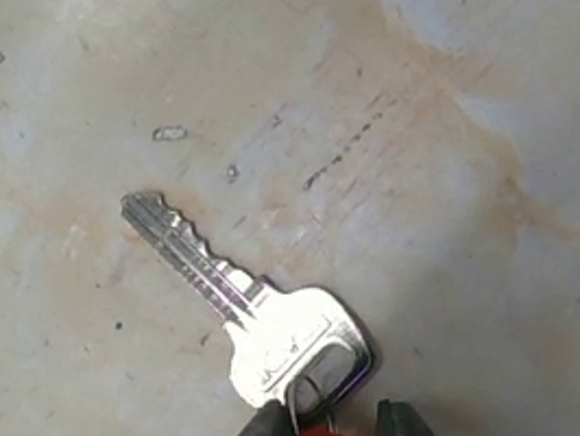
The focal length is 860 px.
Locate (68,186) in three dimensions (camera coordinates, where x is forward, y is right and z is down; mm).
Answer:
(160, -40, -5)

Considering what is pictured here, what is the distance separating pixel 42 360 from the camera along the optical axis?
165 millimetres

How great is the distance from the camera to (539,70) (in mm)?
138

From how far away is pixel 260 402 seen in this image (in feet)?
0.507

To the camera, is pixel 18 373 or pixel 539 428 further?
pixel 18 373

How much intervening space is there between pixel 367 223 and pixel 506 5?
1.66 inches

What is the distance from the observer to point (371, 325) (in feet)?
0.487

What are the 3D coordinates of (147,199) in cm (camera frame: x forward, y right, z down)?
(15.7, -2.5, -0.3)

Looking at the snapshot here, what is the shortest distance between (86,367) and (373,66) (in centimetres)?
7.7

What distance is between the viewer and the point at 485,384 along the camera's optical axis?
14.4 cm

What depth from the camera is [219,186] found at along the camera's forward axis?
0.503ft

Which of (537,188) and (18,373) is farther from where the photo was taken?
(18,373)

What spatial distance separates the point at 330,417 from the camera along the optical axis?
151mm

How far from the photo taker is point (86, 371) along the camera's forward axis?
0.163m

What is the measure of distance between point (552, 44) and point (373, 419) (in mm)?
70

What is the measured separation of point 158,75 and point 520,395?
8.4cm

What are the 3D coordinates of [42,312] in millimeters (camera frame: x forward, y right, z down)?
(164, -46, 18)

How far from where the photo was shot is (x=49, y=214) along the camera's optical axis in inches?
6.38

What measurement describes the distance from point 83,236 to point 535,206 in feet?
0.266
